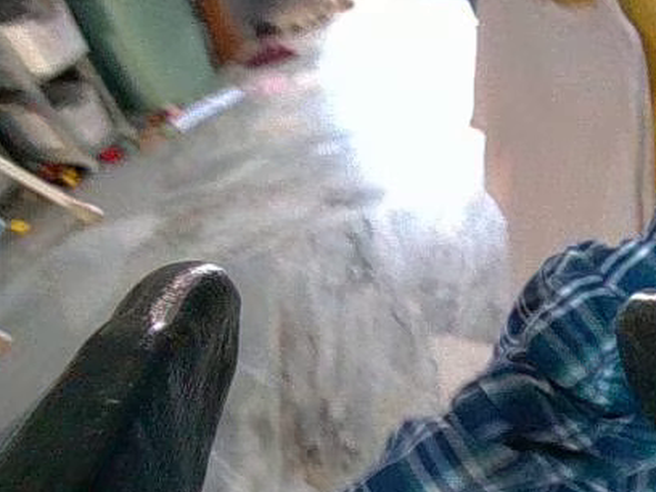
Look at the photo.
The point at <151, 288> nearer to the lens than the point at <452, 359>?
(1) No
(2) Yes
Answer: (2) Yes
